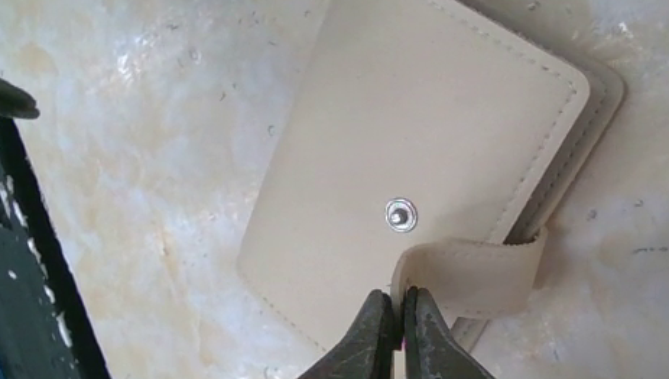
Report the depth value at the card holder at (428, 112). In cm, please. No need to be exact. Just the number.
15

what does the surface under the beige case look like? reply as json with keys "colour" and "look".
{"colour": "off-white", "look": "mottled and slightly shiny"}

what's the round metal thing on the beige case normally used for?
snapping the strap shut

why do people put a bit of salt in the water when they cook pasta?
it seasons the pasta as it cooks so it doesn't taste bland.

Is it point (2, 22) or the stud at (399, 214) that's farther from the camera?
point (2, 22)

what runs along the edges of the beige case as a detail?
a line of stitching

